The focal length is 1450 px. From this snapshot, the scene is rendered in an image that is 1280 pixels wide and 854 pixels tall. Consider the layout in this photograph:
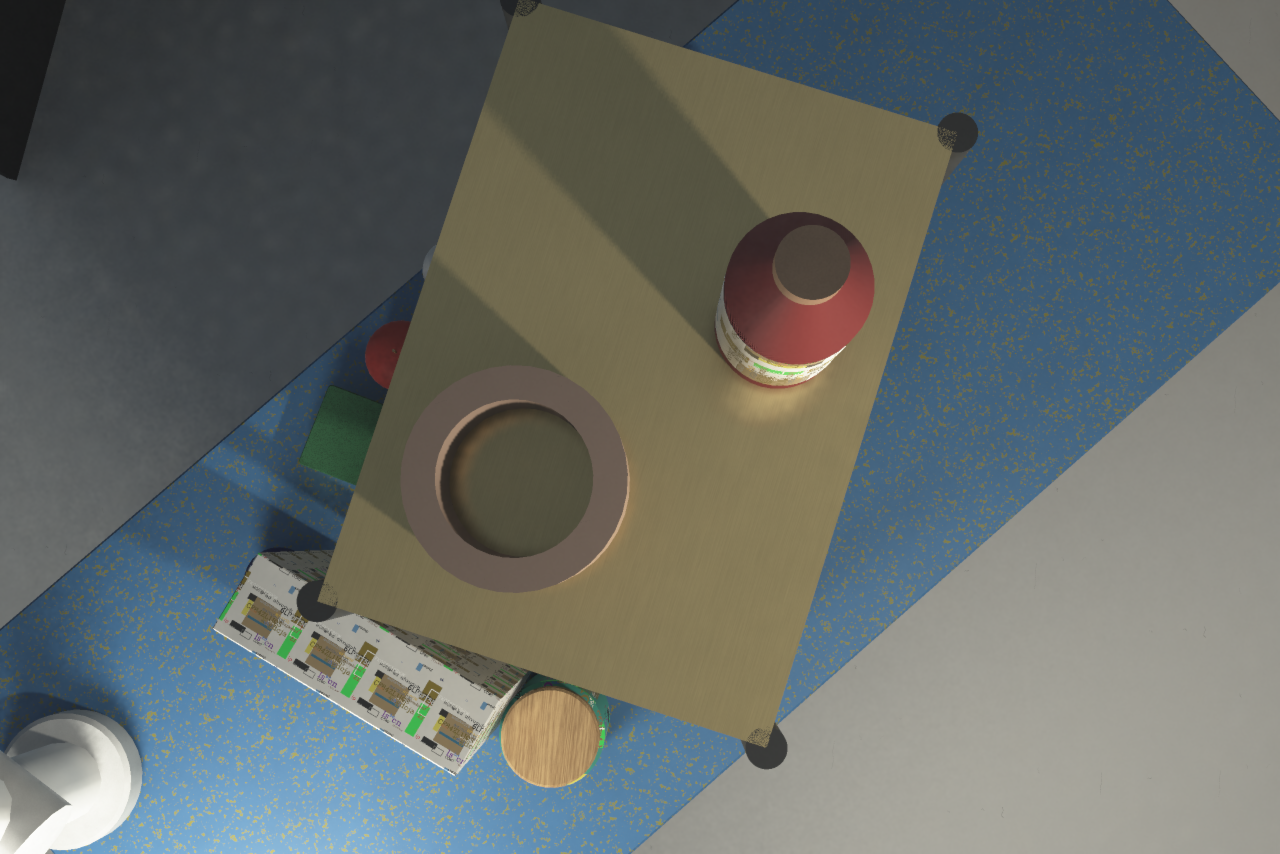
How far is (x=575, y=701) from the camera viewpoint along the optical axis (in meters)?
1.112

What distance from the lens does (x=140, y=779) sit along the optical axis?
124.8 cm

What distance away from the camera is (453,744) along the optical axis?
972 mm

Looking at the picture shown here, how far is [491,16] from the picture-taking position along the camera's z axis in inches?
83.10

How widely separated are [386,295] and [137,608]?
0.888 meters

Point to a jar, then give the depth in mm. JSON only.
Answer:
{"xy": [553, 731], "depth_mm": 1111}

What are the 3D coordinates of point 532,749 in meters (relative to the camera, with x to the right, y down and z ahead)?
(-0.082, 0.247, 1.110)

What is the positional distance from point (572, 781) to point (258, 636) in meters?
0.276

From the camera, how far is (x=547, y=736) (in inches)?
43.73

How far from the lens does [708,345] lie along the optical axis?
747 mm

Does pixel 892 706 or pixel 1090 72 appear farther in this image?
pixel 892 706

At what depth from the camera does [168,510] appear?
1274mm

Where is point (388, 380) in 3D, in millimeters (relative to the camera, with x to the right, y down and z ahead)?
(-213, -39, 1232)

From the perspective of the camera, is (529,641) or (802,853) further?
(802,853)

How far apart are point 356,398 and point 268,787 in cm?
34.5

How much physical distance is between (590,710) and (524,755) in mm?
61

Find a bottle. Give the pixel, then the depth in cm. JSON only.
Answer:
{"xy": [792, 299], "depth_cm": 58.2}

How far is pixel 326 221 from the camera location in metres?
2.091

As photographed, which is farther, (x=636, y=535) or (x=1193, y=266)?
(x=1193, y=266)
